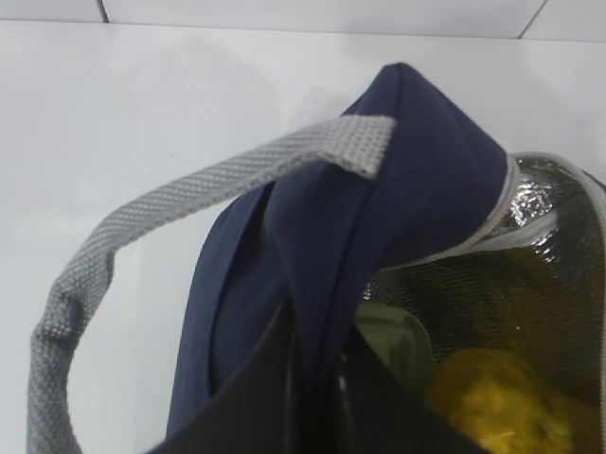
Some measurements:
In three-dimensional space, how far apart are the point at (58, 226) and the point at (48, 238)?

11 mm

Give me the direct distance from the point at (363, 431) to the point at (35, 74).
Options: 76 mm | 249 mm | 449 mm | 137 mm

449 mm

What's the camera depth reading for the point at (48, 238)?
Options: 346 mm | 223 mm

346 mm

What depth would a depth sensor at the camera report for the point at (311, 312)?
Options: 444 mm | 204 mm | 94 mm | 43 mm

94 mm

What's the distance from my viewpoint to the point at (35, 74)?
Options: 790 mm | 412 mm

412 mm

